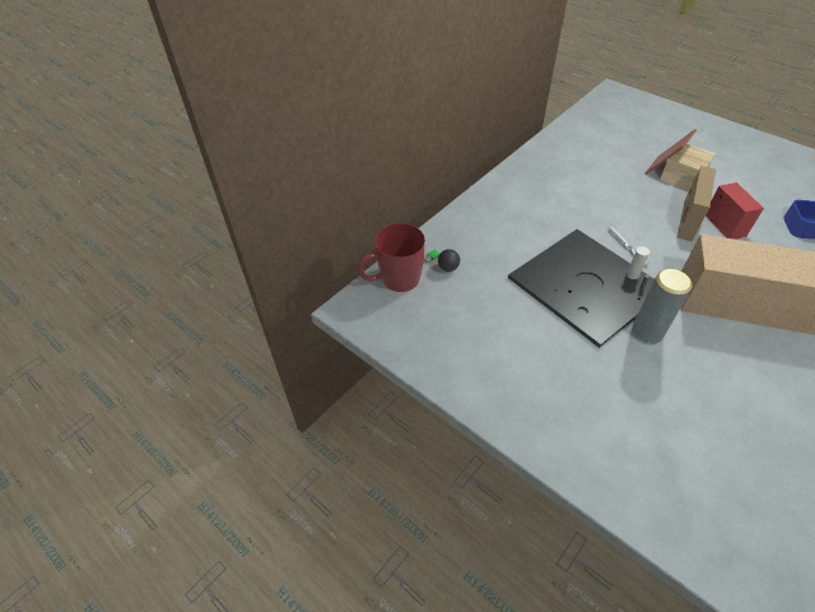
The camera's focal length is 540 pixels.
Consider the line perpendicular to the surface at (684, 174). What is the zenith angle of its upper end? 90 deg
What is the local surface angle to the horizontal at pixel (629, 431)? 0 deg
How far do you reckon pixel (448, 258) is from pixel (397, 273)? 4.3 in
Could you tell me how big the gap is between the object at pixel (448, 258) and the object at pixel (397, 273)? 1.3 in
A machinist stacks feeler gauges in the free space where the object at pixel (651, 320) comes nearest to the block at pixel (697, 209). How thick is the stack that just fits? 9.6 in
